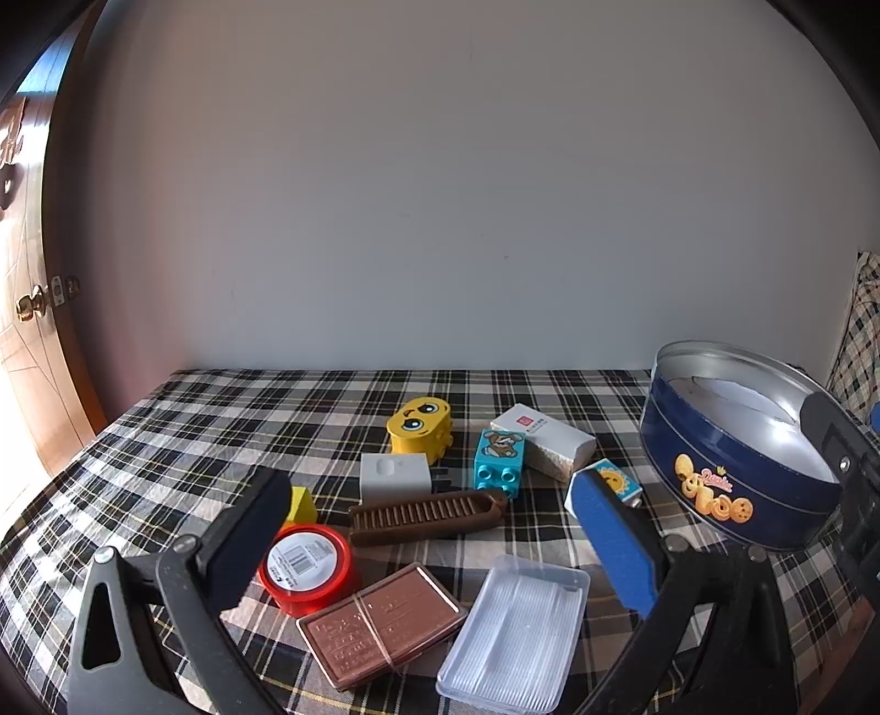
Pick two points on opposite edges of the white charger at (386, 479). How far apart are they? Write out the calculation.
True size ≈ 4.7 cm
Edge pixels: (359, 479), (430, 479)
Size in the image = 430 − 359 = 71 px
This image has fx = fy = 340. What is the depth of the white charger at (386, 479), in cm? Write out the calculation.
Depth = focal length × true size / size in the image = 340 × 4.7 / 71 = 22.5 cm
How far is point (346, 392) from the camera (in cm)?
38.0
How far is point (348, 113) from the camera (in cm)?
30.4
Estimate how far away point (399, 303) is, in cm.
39.9
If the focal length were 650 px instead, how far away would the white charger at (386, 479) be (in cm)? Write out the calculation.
Depth = focal length × true size / size in the image = 650 × 4.7 / 71 = 43.0 cm
